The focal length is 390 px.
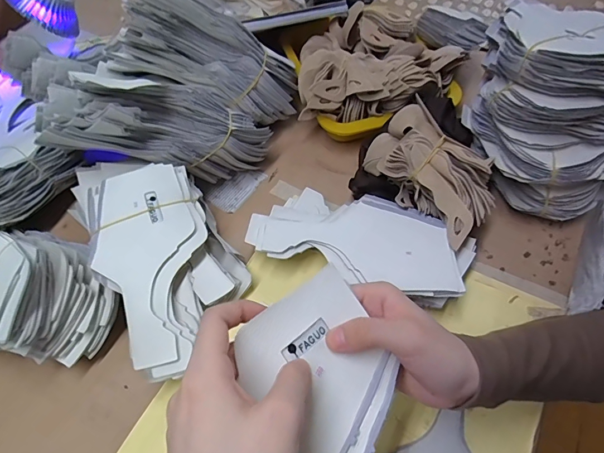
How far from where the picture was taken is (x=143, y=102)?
0.41 metres

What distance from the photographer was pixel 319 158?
0.52 m

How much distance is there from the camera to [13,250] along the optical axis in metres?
0.34

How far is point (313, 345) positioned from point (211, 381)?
78mm

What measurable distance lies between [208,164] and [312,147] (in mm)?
147

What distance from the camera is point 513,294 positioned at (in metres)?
0.40

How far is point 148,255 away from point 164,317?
6.0 cm

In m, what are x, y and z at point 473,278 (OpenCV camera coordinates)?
(0.184, 0.056, 0.416)

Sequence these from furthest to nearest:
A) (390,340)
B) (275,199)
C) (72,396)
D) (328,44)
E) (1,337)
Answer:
(328,44) > (275,199) > (72,396) > (1,337) > (390,340)

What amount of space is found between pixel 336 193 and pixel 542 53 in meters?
0.25

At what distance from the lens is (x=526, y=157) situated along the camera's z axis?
392 mm

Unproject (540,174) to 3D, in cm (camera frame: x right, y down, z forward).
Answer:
(23.8, -5.2, 38.9)

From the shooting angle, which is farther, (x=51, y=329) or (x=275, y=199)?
(x=275, y=199)

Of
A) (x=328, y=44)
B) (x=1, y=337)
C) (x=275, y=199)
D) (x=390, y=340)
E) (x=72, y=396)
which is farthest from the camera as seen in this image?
(x=328, y=44)

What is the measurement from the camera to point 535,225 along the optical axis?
44.4 centimetres

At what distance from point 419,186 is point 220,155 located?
222 millimetres

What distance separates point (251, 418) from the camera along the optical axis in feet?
0.60

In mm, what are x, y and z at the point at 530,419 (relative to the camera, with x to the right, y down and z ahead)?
(197, 166, 336)

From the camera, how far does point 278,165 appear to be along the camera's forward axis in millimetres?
508

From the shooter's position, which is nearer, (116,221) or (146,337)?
(146,337)

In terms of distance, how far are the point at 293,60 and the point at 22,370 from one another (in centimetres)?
49.9

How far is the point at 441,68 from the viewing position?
0.49m

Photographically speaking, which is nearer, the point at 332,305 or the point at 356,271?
the point at 332,305
